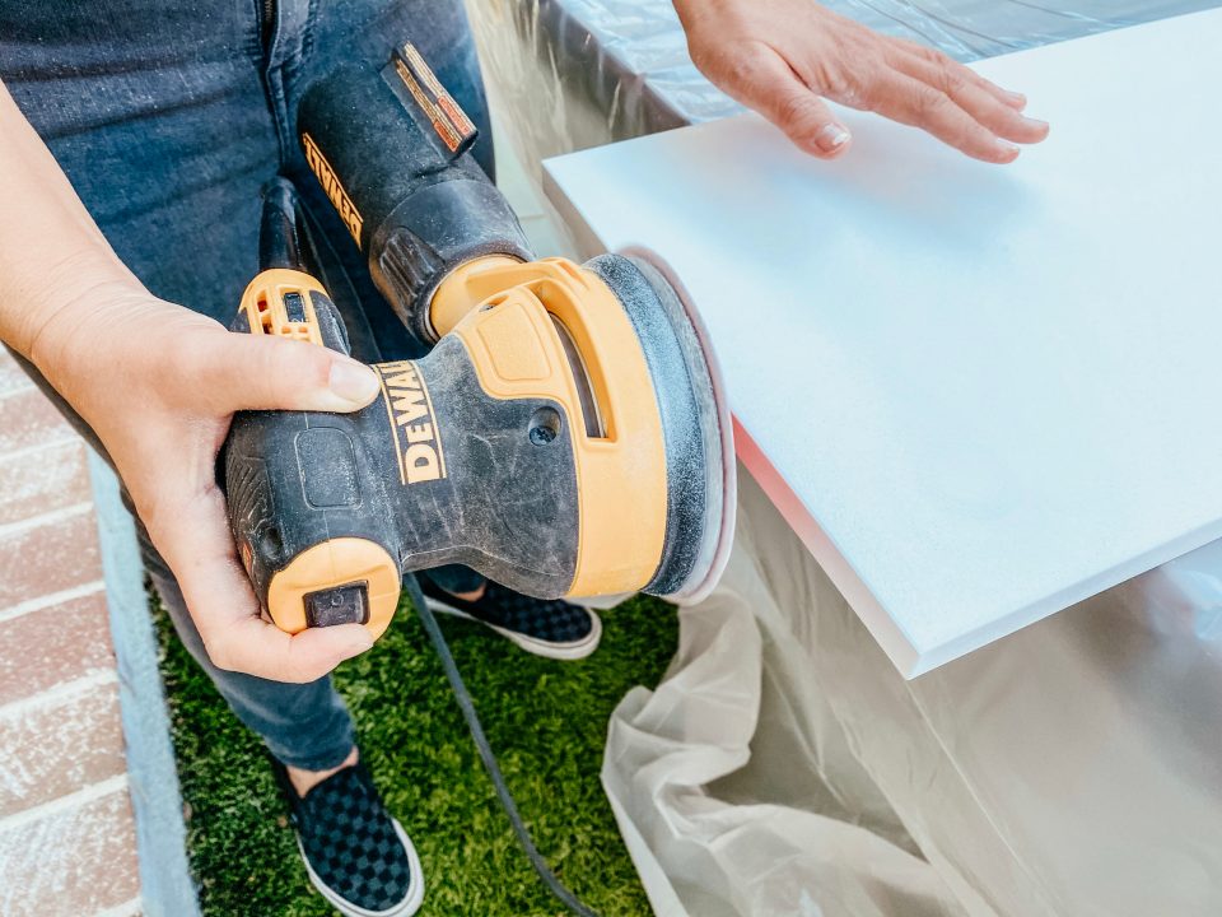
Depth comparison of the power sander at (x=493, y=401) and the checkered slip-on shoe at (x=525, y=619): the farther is the checkered slip-on shoe.
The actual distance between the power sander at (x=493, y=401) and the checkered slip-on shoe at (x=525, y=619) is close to 0.474 meters.
